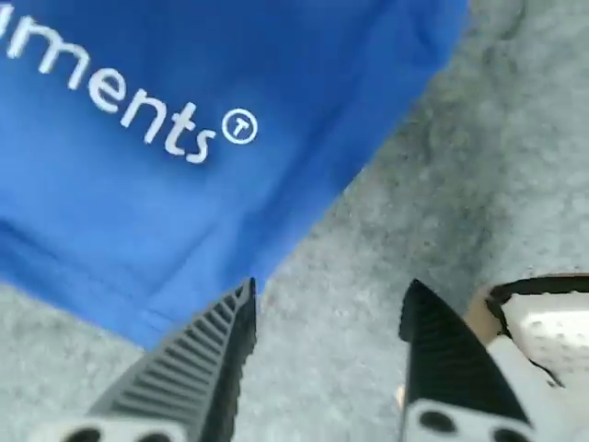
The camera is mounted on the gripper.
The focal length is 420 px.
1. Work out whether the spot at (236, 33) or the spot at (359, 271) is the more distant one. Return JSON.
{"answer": "spot at (359, 271)"}
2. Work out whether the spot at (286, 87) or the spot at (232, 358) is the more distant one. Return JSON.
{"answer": "spot at (286, 87)"}
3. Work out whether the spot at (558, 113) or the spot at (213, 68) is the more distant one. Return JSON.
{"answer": "spot at (558, 113)"}
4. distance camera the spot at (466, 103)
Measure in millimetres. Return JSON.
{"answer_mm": 153}
